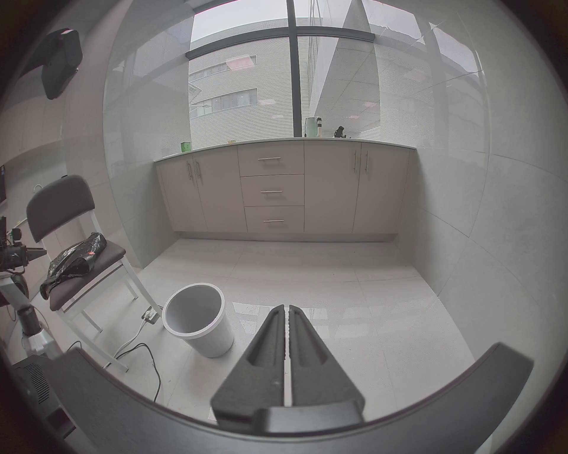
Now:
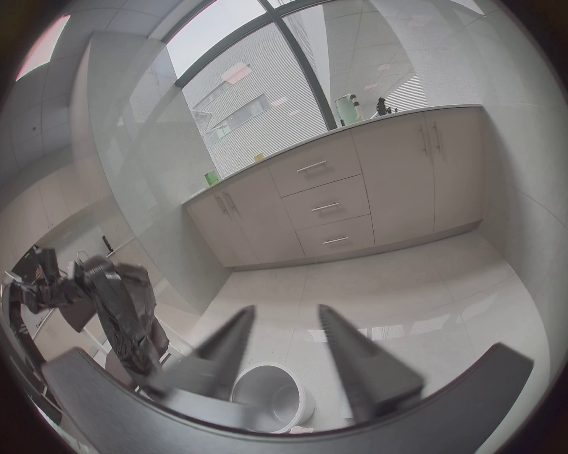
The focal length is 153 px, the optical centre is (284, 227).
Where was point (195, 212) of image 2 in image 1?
[163, 172]
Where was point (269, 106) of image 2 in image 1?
[256, 103]
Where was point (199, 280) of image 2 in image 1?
[149, 234]
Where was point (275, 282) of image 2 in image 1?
[217, 249]
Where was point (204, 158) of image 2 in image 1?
[184, 128]
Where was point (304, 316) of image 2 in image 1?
[236, 275]
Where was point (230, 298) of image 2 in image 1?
[174, 257]
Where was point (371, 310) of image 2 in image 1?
[290, 276]
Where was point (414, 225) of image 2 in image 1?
[336, 222]
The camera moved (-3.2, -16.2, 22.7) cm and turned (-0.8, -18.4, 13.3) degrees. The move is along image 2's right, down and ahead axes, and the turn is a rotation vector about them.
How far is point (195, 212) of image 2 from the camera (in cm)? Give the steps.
In image 1: (163, 172)
Lens distortion: too large to triangulate
Depth ≈ 110.2 cm
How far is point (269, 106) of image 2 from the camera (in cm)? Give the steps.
In image 1: (256, 103)
Lens distortion: too large to triangulate
Depth ≈ 103.4 cm
